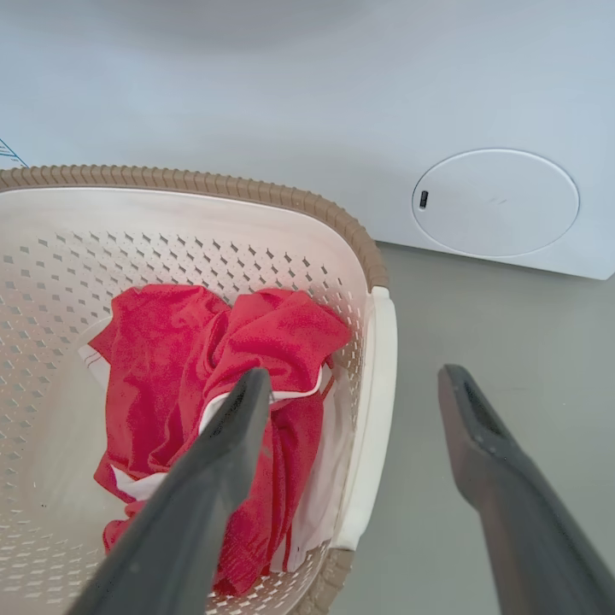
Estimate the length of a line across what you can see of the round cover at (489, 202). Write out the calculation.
True size ≈ 9.7 cm
Endpoints: (412, 202), (579, 202)
Size in the image = 579 - 412 = 167 px
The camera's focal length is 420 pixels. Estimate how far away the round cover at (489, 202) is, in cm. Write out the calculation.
Distance from the camera = focal length · true size / size in the image = 420 · 9.7 / 167 = 24.4 cm
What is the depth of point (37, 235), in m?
0.23
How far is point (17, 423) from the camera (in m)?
0.28
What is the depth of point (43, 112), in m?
0.28
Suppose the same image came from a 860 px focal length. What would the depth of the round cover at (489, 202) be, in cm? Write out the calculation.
Distance from the camera = focal length · true size / size in the image = 860 · 9.7 / 167 = 50.0 cm
